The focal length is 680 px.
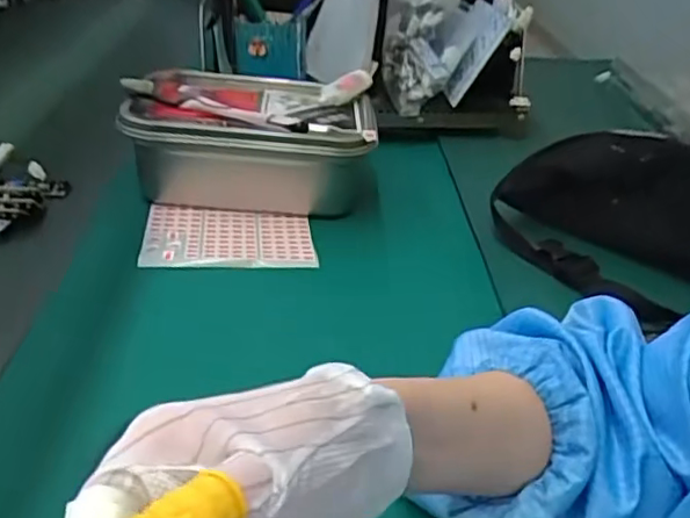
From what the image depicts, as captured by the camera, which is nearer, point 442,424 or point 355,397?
point 355,397

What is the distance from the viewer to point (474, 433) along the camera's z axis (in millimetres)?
315

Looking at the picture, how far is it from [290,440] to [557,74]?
37.81 inches

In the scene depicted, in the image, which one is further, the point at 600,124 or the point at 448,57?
the point at 600,124

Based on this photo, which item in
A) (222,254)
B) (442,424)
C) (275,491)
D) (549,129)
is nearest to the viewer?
(275,491)

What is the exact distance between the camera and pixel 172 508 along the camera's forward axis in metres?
0.182

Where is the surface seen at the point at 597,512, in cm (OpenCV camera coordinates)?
(12.6, 12.6, 33.7)

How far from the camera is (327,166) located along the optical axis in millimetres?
636

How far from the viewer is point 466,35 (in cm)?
87.6

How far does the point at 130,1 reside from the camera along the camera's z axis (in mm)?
1129

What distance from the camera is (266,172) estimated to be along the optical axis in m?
0.637

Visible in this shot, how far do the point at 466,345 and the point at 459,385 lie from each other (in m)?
0.080

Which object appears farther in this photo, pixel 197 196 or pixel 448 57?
pixel 448 57

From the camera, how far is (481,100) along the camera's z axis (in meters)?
0.851

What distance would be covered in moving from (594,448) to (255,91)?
1.739ft

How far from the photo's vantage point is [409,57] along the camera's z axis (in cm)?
86.9

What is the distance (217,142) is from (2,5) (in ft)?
2.582

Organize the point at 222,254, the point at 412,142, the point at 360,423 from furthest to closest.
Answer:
the point at 412,142
the point at 222,254
the point at 360,423

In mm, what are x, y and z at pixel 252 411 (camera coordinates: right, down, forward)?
(-31, 52, 231)

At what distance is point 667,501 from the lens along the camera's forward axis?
339 mm

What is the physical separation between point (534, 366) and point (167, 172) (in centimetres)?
40.6

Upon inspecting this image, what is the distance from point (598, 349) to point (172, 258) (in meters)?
0.359

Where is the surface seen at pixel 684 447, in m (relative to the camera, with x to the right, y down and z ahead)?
(0.167, 0.093, 0.333)
